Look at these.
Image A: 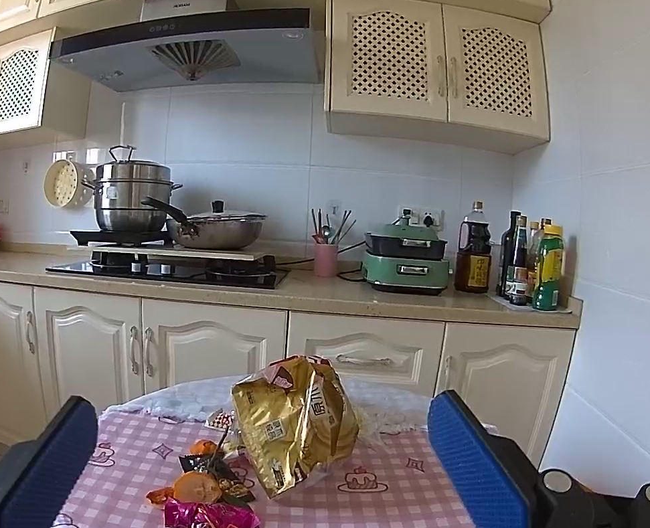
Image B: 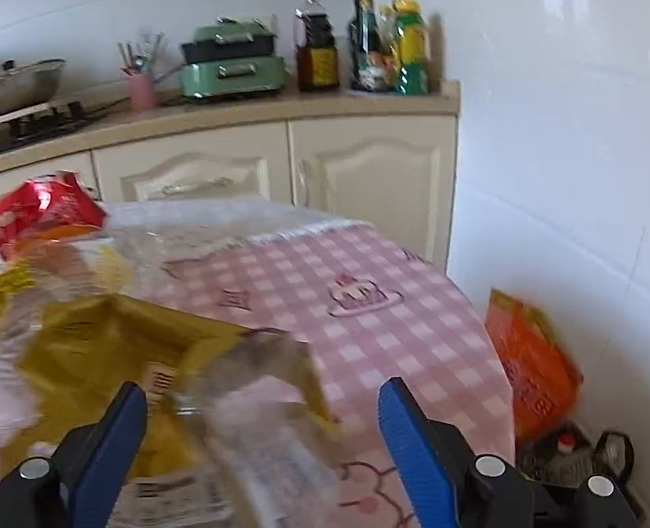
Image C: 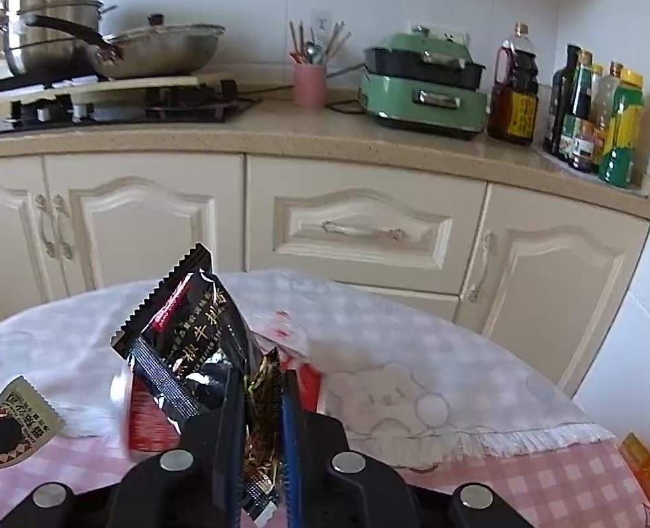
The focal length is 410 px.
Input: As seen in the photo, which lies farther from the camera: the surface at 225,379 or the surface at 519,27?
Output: The surface at 519,27.
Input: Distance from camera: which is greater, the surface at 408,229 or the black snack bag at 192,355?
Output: The surface at 408,229.
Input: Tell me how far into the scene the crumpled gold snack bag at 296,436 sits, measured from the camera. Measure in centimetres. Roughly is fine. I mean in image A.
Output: 38 cm.
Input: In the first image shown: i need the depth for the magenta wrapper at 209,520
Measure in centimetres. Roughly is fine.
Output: 29 cm.
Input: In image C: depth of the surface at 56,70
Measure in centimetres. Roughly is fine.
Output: 80 cm.
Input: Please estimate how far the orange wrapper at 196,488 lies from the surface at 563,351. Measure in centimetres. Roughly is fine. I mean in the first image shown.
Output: 107 cm.
